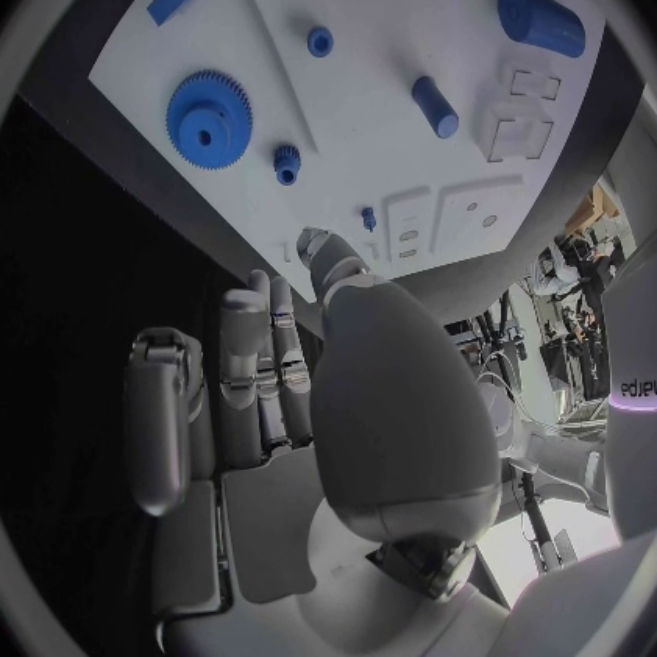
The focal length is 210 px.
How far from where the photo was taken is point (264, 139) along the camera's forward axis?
5.07 inches

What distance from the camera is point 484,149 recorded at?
12.8 cm

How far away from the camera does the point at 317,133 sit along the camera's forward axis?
0.122 metres

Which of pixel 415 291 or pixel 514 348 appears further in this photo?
pixel 514 348

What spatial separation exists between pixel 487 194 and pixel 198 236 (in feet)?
1.086

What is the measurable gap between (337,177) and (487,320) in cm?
91.8

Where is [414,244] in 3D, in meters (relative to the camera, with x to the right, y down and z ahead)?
(0.114, -0.089, 0.256)

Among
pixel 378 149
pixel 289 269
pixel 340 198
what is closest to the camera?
pixel 378 149

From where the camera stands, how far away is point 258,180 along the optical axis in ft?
0.519

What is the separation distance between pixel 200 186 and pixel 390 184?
17.6 cm

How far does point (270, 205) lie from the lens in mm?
185

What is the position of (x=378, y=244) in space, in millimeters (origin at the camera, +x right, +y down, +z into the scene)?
(65, -88, 261)

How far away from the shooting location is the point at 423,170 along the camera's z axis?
0.166 metres

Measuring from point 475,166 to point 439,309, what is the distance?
1.408 ft

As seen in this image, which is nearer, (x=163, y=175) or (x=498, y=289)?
(x=163, y=175)

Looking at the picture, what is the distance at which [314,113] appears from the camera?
0.108 metres

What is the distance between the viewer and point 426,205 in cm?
19.9

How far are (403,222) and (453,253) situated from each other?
0.439 feet

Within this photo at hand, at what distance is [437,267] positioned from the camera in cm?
34.3

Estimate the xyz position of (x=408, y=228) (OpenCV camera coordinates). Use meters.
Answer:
(0.095, -0.095, 0.229)

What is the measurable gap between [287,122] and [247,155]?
0.039 metres

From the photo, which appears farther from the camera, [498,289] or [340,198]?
[498,289]

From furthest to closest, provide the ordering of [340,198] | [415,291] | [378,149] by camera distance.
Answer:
[415,291] > [340,198] > [378,149]
